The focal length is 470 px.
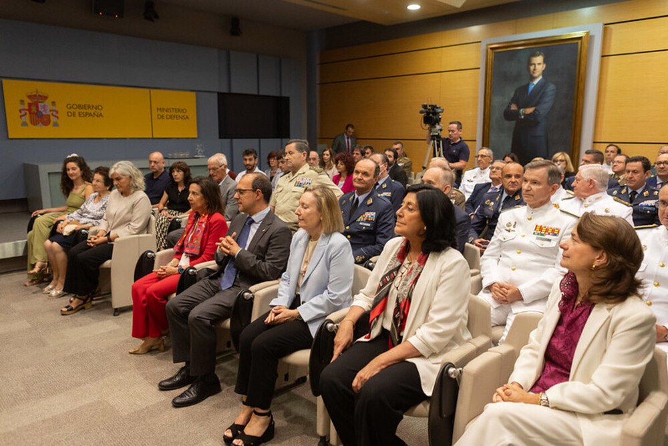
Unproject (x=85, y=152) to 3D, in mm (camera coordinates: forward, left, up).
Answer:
(7676, 4047, 1146)

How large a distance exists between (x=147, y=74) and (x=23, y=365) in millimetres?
6320

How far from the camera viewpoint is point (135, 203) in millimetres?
4238

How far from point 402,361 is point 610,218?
96cm

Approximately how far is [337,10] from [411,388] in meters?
7.29

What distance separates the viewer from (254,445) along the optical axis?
7.61 feet

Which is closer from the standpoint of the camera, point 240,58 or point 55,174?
point 55,174

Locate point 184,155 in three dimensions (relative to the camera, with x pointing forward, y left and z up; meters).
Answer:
(8.35, 2.64, 1.19)

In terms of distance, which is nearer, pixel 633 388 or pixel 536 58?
pixel 633 388

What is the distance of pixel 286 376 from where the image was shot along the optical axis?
9.69 feet

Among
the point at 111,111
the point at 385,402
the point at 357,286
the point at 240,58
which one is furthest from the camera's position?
the point at 240,58

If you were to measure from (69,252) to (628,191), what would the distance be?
17.3 feet

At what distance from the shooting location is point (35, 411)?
2.66 meters

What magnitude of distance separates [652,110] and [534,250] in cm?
528

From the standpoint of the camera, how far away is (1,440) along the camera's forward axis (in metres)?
2.40

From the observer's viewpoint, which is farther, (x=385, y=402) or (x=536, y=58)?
(x=536, y=58)

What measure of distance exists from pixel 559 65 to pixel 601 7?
90 centimetres

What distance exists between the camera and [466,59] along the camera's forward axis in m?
8.15

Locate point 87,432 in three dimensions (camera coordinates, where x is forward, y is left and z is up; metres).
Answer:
(2.46, 1.28, -1.09)

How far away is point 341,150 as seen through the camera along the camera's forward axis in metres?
10.0

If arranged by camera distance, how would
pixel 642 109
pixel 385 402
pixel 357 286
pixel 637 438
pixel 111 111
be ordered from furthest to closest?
1. pixel 111 111
2. pixel 642 109
3. pixel 357 286
4. pixel 385 402
5. pixel 637 438

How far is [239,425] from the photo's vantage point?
2.40m

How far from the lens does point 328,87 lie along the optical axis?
10.6 metres
